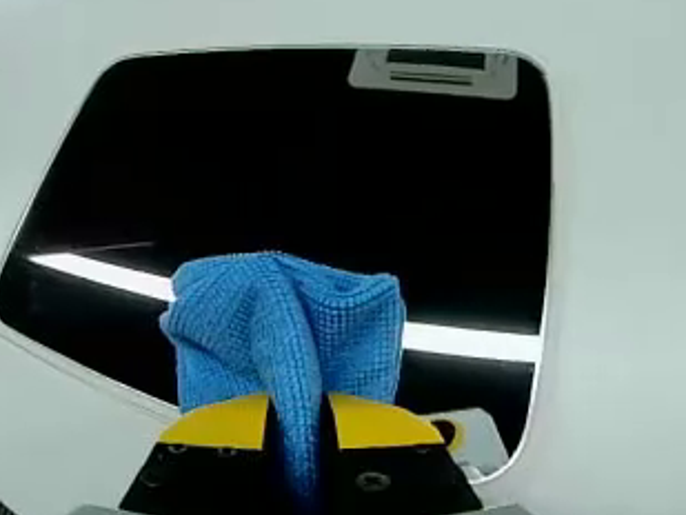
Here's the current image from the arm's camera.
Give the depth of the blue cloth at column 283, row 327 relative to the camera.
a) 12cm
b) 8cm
a
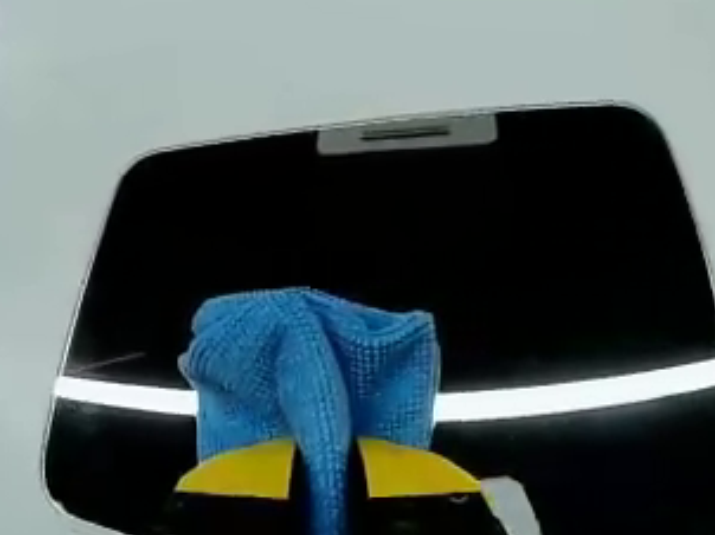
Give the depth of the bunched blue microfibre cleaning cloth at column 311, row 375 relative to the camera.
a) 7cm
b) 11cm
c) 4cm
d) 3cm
b
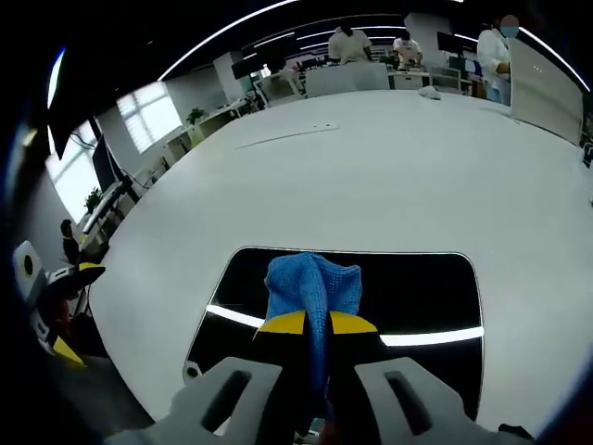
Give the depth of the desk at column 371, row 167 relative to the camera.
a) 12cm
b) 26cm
b
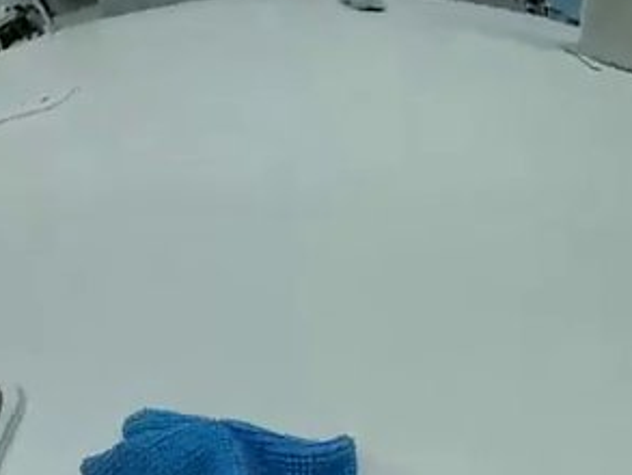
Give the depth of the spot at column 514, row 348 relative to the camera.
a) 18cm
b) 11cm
a
